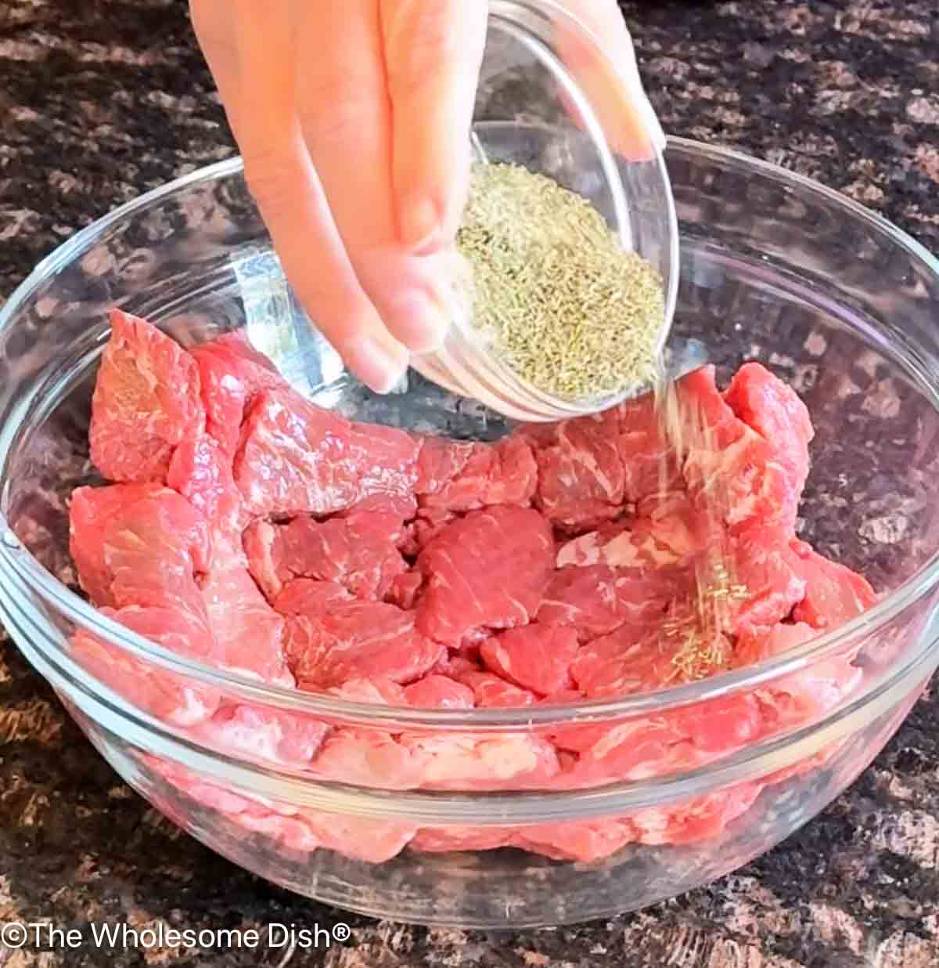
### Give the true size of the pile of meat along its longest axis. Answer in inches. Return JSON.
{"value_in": 7.4}

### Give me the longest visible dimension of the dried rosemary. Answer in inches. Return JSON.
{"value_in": 2.5}

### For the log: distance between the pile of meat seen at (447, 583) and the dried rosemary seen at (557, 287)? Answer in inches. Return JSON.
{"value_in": 2.9}

